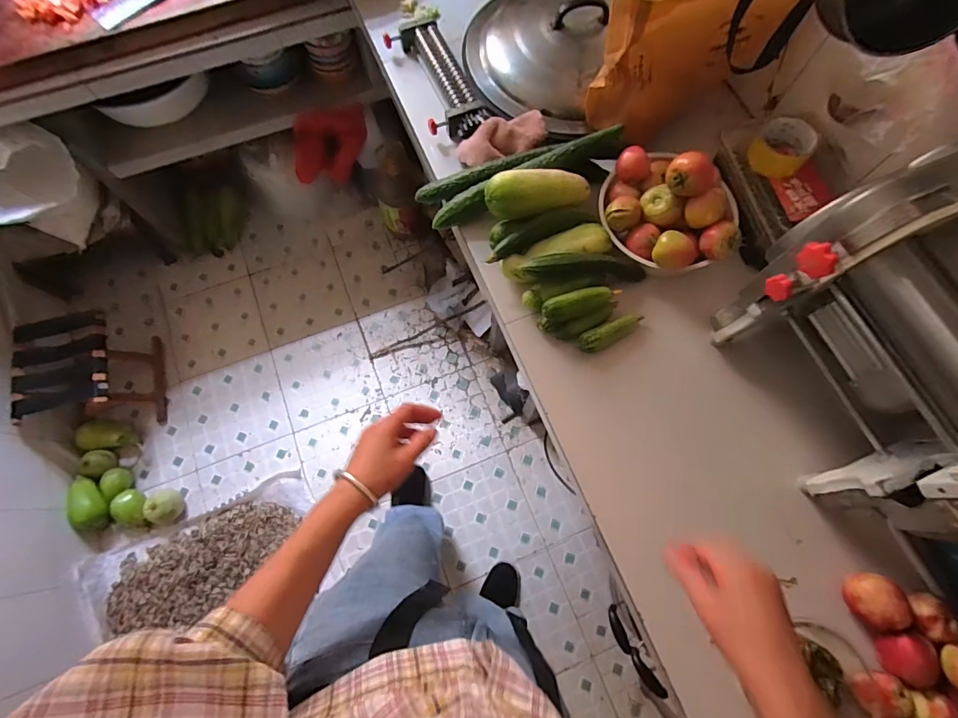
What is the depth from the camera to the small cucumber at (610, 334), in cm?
67.2
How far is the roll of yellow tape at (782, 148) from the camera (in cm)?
68.9
